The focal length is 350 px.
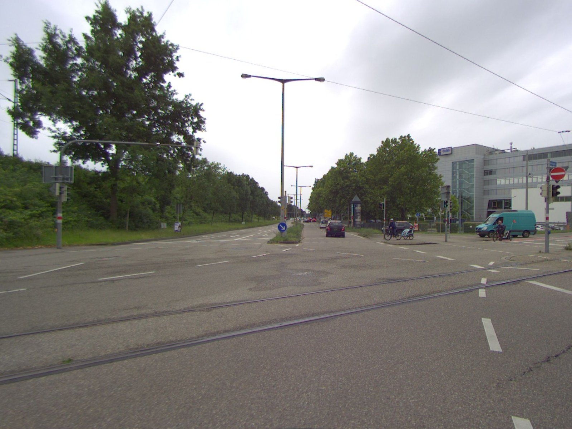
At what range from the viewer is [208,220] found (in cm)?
6248

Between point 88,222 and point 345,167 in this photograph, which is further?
point 345,167

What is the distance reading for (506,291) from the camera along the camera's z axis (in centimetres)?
653

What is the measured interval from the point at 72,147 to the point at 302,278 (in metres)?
34.3

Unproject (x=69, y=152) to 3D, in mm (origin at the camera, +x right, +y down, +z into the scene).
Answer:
(-22653, -6218, 38485)

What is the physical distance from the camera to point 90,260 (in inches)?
455

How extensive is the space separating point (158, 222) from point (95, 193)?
756cm

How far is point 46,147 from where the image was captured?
36987 mm

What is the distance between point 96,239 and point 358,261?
17.2 meters

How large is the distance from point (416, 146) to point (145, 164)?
4654 cm

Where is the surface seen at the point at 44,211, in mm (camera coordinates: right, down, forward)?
(-15594, -168, 23795)

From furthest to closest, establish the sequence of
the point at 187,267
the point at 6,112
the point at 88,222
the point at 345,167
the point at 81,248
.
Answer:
1. the point at 345,167
2. the point at 6,112
3. the point at 88,222
4. the point at 81,248
5. the point at 187,267

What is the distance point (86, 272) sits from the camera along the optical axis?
923 cm

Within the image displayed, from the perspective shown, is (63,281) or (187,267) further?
(187,267)

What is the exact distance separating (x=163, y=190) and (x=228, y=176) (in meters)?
38.5

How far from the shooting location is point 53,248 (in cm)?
1679

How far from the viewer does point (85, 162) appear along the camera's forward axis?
43.0 m

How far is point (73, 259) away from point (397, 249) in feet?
39.8

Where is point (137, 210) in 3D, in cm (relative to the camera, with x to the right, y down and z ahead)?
(-1627, -48, 3984)

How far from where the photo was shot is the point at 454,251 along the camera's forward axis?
13.8 meters

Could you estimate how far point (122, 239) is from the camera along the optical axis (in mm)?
22900

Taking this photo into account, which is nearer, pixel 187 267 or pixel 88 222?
pixel 187 267

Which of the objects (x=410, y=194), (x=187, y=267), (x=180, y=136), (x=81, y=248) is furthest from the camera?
(x=410, y=194)
